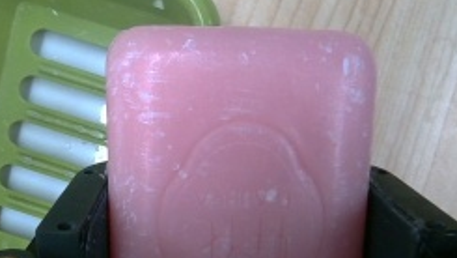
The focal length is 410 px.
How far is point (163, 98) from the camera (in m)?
0.062
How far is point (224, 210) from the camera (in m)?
0.065
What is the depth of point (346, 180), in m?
0.066
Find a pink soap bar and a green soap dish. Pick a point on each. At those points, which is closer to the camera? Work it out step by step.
Pink soap bar: pixel (241, 103), depth ~ 6.2 cm
Green soap dish: pixel (2, 126), depth ~ 14.3 cm
Comparison: 6.2 < 14.3
Closer: pink soap bar
